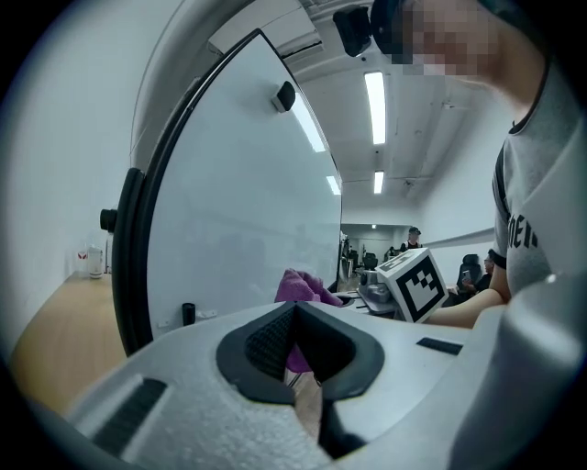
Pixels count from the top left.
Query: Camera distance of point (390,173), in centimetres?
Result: 303.9
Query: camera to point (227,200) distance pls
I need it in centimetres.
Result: 21.1
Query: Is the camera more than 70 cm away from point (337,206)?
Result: yes
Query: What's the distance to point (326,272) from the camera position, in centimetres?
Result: 80.6
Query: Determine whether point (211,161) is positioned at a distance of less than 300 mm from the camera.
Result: yes
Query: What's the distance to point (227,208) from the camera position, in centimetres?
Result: 21.2
